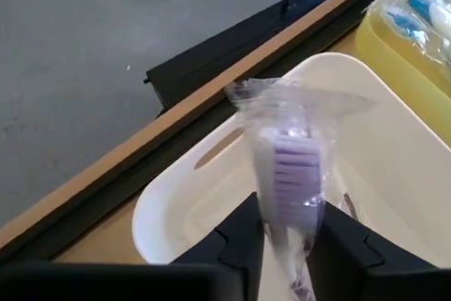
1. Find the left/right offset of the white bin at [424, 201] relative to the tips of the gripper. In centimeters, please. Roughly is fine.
right by 9 centimeters
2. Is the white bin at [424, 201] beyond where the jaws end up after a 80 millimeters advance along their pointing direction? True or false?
false
